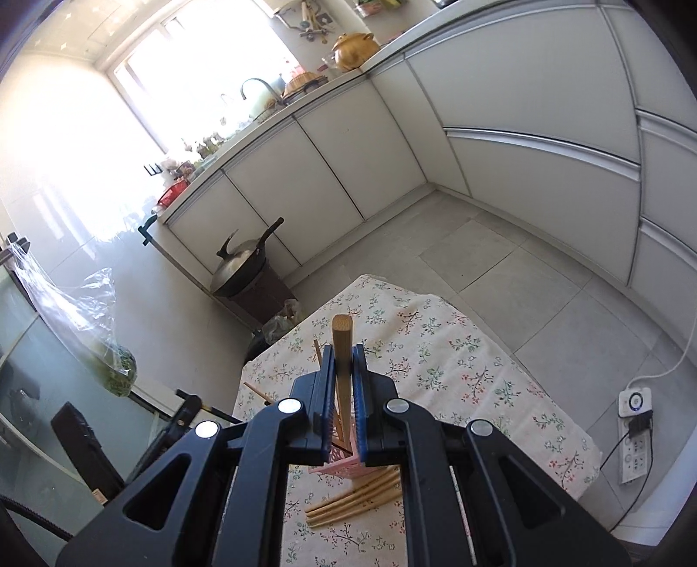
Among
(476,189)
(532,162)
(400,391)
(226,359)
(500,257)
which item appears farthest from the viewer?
(226,359)

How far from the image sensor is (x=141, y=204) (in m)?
0.968

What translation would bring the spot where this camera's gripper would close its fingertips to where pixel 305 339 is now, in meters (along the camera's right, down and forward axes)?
(-0.096, 0.089, 0.512)

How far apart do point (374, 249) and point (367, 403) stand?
4.091 ft

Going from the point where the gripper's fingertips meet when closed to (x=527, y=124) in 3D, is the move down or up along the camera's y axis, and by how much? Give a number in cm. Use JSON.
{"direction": "up", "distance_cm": 42.8}

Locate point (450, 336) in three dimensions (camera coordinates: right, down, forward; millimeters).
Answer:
(185, 83, 436)

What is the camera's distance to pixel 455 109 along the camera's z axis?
0.659 meters

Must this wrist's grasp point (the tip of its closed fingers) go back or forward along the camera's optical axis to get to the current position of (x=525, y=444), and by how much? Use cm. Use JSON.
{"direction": "forward", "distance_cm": 11.6}

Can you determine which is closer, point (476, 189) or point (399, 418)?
point (399, 418)

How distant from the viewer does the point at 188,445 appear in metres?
0.056

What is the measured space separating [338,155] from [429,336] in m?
0.994

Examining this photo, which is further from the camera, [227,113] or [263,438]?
[227,113]

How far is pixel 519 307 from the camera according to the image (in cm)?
65.2

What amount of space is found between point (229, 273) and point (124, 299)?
1.449 ft

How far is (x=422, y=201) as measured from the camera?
53.64 inches

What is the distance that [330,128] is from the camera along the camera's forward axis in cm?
106.3

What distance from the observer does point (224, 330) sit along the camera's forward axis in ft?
3.665

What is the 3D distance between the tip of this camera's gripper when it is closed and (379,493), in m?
0.322

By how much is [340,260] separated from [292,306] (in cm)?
39.1

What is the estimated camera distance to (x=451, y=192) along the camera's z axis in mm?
1200

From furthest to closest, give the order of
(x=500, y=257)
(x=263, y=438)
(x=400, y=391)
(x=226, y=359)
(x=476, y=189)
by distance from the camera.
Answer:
(x=226, y=359)
(x=476, y=189)
(x=500, y=257)
(x=400, y=391)
(x=263, y=438)

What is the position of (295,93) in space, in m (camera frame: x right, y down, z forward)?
(-0.248, -0.992, 1.089)

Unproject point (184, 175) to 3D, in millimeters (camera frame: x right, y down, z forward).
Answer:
(-1051, -737, 1422)

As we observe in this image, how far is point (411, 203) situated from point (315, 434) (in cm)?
143.3

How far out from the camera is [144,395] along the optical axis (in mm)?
451

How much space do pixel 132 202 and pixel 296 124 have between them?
839mm
